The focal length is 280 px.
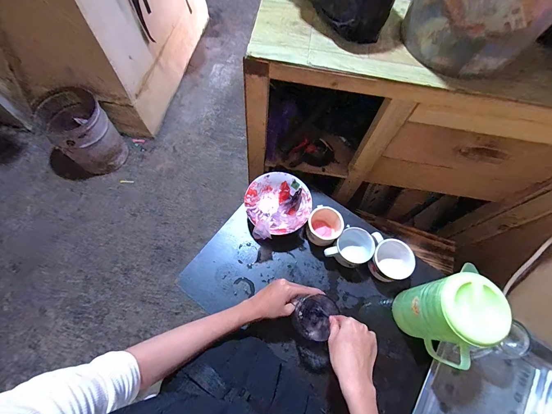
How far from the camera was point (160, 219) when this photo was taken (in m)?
1.418

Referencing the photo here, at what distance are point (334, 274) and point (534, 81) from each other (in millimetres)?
529

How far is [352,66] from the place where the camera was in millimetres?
505

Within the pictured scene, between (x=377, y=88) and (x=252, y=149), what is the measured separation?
0.330 meters

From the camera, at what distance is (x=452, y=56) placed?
0.483m

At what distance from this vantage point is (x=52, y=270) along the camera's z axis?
1337 millimetres

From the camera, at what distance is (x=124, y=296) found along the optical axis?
1271 mm

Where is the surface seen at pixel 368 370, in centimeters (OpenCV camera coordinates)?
(12.9, 22.9, 38.7)

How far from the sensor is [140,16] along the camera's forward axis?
1367 mm

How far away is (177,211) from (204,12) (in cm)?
162.8

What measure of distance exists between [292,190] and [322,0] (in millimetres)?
383

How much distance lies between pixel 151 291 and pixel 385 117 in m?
1.222

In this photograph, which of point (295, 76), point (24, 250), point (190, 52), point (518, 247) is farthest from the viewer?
point (190, 52)

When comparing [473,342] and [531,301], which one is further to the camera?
[531,301]

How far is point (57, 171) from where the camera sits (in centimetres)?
143.9

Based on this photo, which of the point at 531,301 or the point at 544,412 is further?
the point at 531,301

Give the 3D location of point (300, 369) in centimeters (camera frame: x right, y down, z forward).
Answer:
(5.0, 33.1, 56.2)

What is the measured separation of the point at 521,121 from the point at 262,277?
61.1 cm

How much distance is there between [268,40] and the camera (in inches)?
20.36

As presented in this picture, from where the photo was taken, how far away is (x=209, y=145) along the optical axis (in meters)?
1.587

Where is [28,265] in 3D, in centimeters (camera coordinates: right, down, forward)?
(-120.1, 28.6, 134.1)

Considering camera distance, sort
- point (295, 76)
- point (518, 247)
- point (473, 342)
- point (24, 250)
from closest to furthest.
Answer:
1. point (473, 342)
2. point (295, 76)
3. point (518, 247)
4. point (24, 250)

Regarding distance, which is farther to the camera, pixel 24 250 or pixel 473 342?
pixel 24 250
